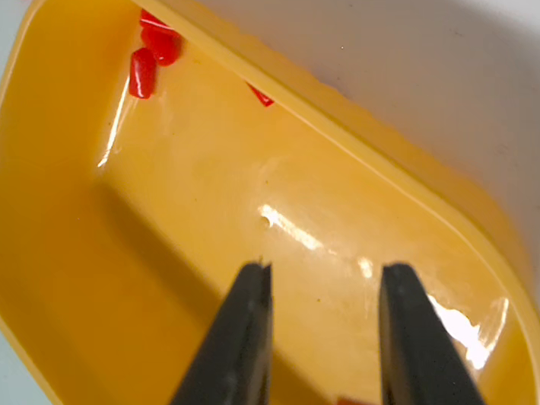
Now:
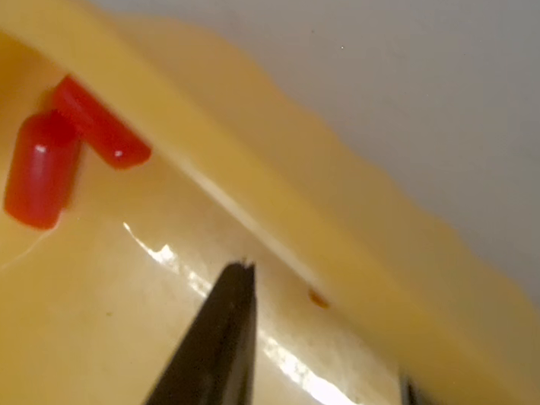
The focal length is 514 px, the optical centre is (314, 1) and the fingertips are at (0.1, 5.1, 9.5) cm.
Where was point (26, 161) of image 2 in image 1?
[135, 70]
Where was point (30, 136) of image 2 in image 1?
[135, 59]
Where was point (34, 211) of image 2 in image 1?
[141, 90]
